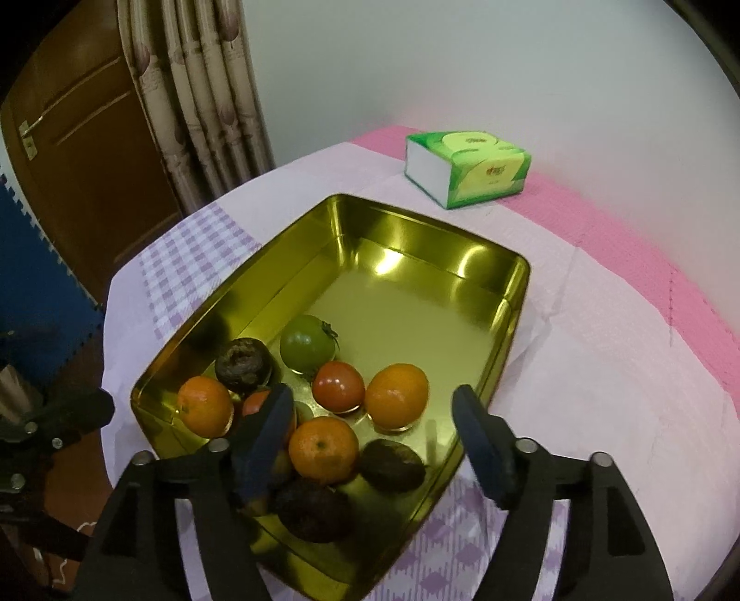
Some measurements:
First claim: the dark brown round fruit @ column 314, row 512 is not nearer the camera than the green tomato @ column 306, row 339. Second claim: the green tomato @ column 306, row 339 is not nearer the camera than the dark brown round fruit @ column 314, row 512. Which is mistaken, the first claim or the second claim?
1: the first claim 2: the second claim
1
Should the camera swing left or right to carry the lilac checked cloth @ column 201, row 251 away from the centre of the view?
1: right 2: left
1
After turning this image 90 degrees to the right, is the lilac checked cloth @ column 201, row 251 in the top or bottom half?
1: bottom 2: top
2
